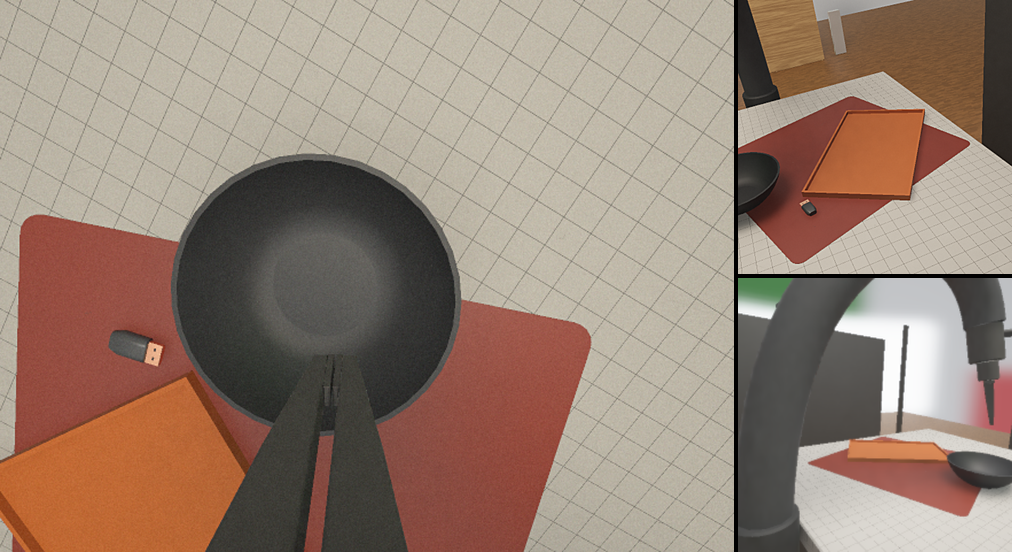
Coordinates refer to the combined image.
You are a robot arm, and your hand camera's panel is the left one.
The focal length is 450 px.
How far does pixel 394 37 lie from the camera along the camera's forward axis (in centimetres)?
24.2

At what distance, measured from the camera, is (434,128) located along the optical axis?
251mm

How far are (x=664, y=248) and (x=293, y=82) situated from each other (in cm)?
23.2

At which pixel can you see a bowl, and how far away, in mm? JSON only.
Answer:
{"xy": [314, 286], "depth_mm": 269}

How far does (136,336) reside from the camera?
279mm

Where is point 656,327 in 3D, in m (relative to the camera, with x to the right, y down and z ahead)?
(0.174, 0.031, 0.271)

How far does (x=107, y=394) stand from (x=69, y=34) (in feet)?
0.710

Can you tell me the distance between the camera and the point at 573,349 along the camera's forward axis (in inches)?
10.84

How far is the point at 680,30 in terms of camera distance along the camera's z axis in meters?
0.236

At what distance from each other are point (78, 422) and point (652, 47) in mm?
413

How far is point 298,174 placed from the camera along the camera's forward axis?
23.0cm

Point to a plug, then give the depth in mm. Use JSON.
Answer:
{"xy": [136, 346], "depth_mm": 277}

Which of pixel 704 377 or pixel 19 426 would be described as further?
pixel 19 426

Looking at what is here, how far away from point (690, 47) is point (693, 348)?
0.170 meters

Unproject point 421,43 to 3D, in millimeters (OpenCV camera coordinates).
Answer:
(29, -125, 242)

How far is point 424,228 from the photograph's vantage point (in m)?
0.229

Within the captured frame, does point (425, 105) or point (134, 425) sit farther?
point (134, 425)

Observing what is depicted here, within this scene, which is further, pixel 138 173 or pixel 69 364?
pixel 69 364

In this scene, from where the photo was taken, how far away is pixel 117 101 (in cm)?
25.5
